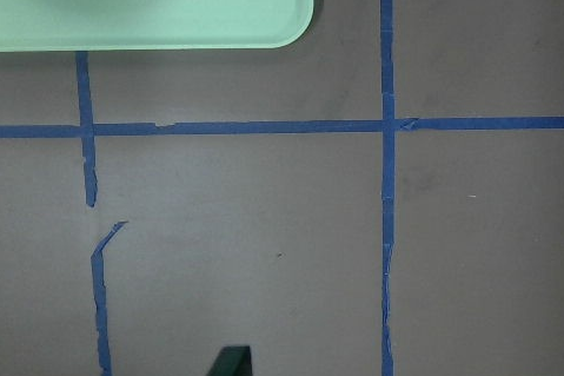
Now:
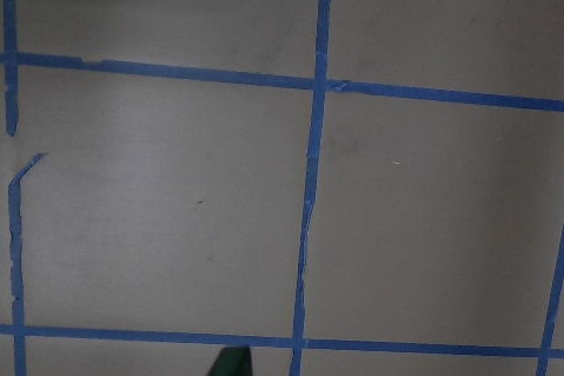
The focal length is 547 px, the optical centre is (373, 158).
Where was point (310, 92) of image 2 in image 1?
[379, 134]
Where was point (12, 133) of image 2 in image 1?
[92, 204]
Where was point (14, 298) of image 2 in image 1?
[102, 370]
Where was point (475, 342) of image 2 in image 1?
out of view
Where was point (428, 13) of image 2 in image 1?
[491, 42]
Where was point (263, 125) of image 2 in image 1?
[335, 171]
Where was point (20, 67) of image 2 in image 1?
[97, 138]
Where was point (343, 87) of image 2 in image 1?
[412, 125]
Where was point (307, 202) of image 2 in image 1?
[386, 245]
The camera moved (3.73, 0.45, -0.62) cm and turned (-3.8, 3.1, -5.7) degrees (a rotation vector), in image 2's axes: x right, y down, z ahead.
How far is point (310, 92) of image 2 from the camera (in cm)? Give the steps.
Same point in image 1: (379, 134)
Lens distortion: small
With the camera's turn undone = (379, 134) rotated by (3.8, -3.1, 5.7) degrees = (354, 97)
Disparity in x = 354 - 310 = 44 px
Pixels from centre = 354 - 373 = -19 px
Depth = (focal length · move right - pixels from centre · move ahead) / disparity = (547 · 3.73 - (-19) · (-0.62)) / 44 = (2040.31 - 11.78) / 44 = 2028.53 / 44 = 46.1 cm
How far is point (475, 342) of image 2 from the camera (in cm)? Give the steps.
Same point in image 1: out of view, so can't triangulate
Depth by eye ≈ 51.6 cm
